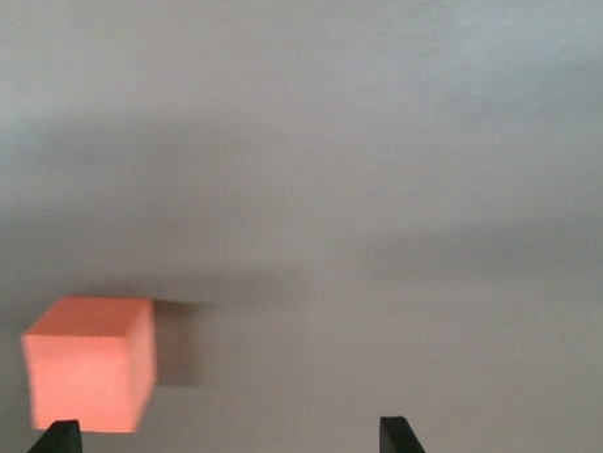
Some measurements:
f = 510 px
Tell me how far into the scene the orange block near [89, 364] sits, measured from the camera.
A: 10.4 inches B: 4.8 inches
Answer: A
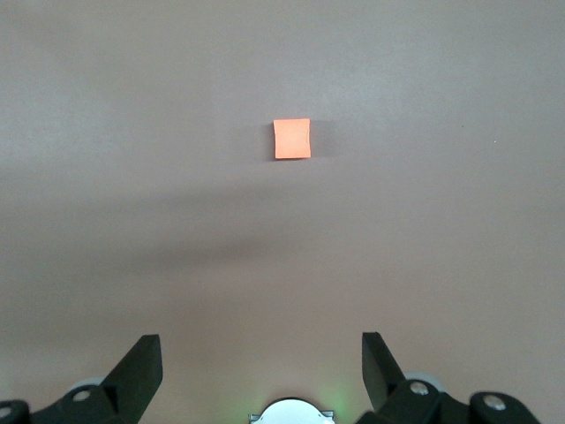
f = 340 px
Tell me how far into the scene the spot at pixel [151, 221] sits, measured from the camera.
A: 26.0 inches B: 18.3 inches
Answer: A
